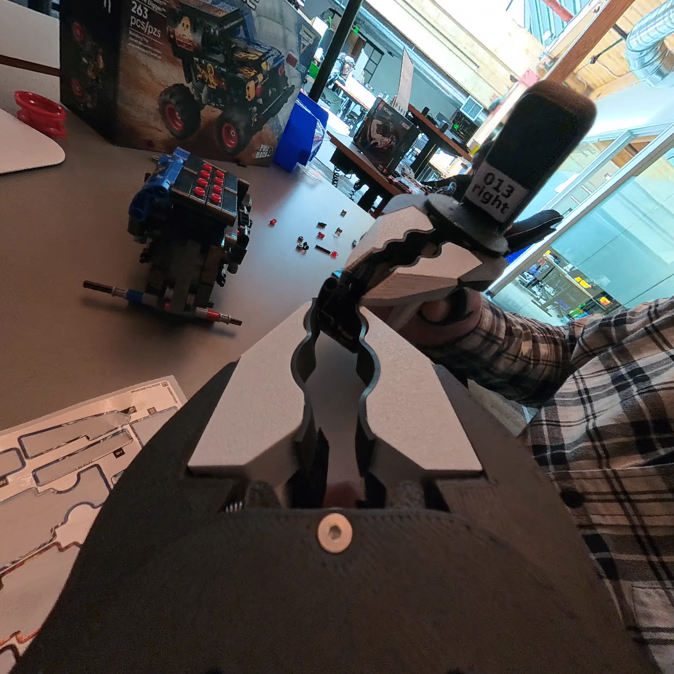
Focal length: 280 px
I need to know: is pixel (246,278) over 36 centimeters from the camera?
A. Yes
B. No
B
